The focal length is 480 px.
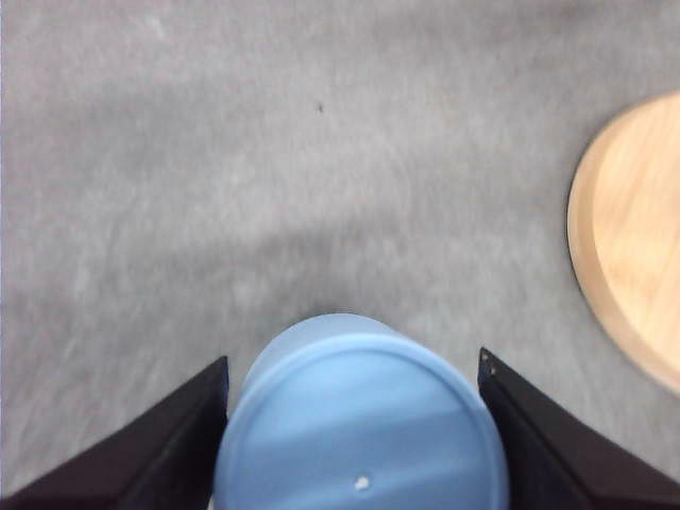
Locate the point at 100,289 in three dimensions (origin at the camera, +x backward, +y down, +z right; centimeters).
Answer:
(-20.6, 1.5, -10.8)

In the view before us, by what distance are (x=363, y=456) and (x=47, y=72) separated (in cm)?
23.5

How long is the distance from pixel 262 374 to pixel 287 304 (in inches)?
4.59

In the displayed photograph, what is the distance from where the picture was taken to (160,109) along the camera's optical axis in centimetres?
22.7

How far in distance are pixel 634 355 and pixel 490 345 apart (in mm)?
62

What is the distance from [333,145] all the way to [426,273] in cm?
7.5

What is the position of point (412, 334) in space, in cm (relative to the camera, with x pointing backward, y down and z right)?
(-21.1, 3.5, 2.6)

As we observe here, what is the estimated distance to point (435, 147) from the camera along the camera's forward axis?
0.232 meters

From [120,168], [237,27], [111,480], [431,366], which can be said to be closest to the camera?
[111,480]

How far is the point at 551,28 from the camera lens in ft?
0.829

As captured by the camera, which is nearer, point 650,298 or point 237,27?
point 650,298

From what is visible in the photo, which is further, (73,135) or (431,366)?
(73,135)

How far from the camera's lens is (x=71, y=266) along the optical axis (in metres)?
0.208

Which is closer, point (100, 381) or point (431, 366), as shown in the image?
point (431, 366)

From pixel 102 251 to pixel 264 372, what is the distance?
0.487 feet

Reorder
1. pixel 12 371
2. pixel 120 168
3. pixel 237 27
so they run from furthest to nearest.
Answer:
pixel 237 27 > pixel 120 168 > pixel 12 371

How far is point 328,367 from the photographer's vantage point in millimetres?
94

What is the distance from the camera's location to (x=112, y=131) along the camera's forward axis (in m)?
0.223

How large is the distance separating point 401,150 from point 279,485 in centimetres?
17.3

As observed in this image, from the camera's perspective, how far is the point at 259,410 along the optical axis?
91 millimetres

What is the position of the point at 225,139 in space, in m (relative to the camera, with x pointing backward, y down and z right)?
(-0.226, -0.054, -0.060)

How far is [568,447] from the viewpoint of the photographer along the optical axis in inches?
3.26

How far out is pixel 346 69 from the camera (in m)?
0.239
